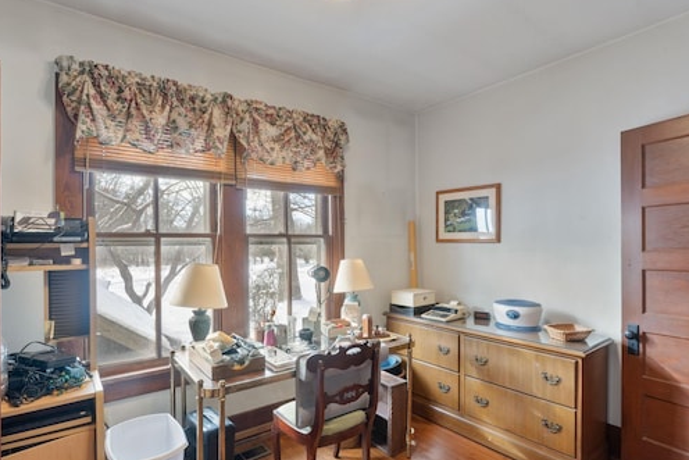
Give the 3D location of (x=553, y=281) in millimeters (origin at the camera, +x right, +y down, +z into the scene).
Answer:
(1529, 382, 2753)

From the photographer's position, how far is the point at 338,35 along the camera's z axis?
2427mm

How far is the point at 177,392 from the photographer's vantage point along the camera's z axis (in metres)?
2.37

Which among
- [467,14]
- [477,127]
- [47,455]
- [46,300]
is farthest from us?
[477,127]

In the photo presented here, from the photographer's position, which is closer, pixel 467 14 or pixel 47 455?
pixel 47 455

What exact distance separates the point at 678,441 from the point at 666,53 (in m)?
2.24

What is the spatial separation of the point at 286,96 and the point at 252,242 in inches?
44.3

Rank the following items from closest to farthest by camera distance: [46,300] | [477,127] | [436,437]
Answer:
1. [46,300]
2. [436,437]
3. [477,127]

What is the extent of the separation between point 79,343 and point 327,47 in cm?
229

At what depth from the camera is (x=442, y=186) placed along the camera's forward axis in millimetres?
3539

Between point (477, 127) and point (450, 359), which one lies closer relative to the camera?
point (450, 359)

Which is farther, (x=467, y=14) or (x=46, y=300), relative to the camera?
(x=467, y=14)

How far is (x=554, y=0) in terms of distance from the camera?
2.10 m

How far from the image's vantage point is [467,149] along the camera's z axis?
11.0 ft

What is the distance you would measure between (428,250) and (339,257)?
96cm

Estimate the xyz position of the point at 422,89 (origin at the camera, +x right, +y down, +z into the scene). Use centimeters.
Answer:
(66, -116, 326)

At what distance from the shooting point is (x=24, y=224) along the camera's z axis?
1.63 metres

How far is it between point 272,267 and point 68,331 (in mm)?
1327

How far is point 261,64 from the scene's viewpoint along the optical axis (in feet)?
9.15

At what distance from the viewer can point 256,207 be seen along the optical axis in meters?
2.81

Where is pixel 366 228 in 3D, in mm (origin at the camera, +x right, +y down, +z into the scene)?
(194, -2, 3382)

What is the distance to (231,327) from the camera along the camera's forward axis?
2.60 m

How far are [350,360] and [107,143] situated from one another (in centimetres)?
176
